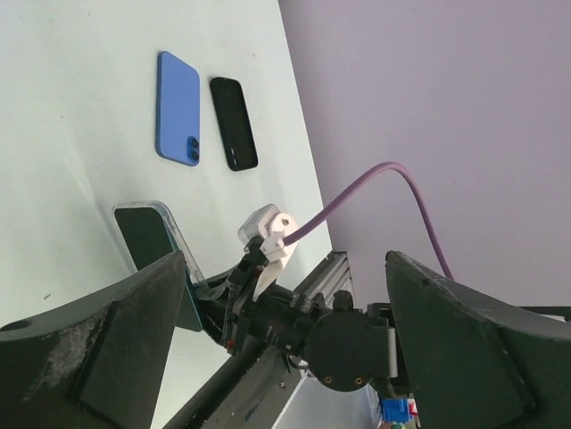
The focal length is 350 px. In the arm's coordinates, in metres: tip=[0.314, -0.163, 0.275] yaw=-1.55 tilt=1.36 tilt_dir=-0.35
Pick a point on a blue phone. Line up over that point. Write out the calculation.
Blue phone: pixel (177, 78)
Where the gripper would land: (5, 285)
Offset right in the picture ~ 0.144 m
Offset up in the picture ~ 0.286 m
Picture right, in the arm's axes = (cos(yaw), sin(yaw)) = (cos(-1.55), sin(-1.55)) = (0.021, -1.000)
Picture up, in the arm's axes = (-sin(yaw), cos(yaw)) = (1.000, 0.021)
Move = offset right * picture right + offset up * picture up = 0.144 * (0.021, -1.000) + 0.286 * (1.000, 0.021) = (0.289, -0.138) m
Goal = tip + move = (0.314, -0.163) + (0.289, -0.138) = (0.603, -0.301) m
Distance to move = sqrt(0.289**2 + (-0.138)**2) = 0.320 m
Lined up before the move (within 0.02 m)? 0.320 >= 0.02, so no
